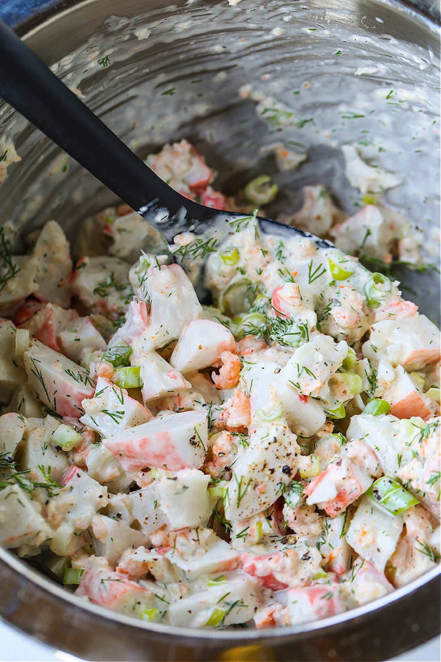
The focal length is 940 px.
- width across the sliced green onion at (391, 496) (centimeters): 1.1
- the sliced green onion at (391, 496) len (centimeters): 1.7
- the sliced green onion at (391, 496) distance from lens (centimeters): 32.9
